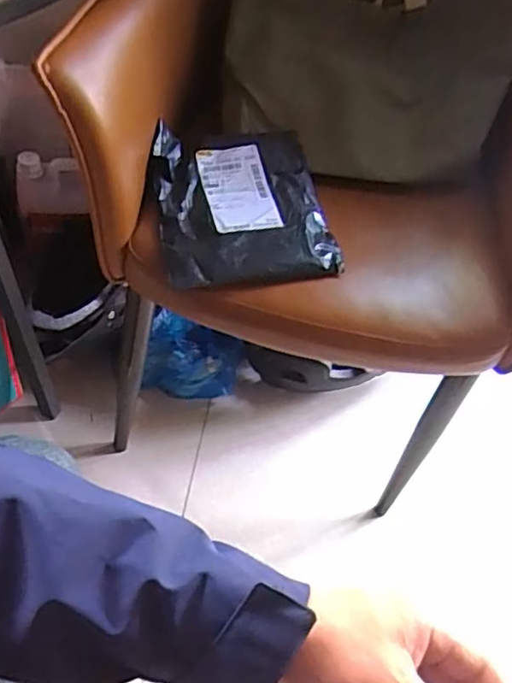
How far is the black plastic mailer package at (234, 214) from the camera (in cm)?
67.9
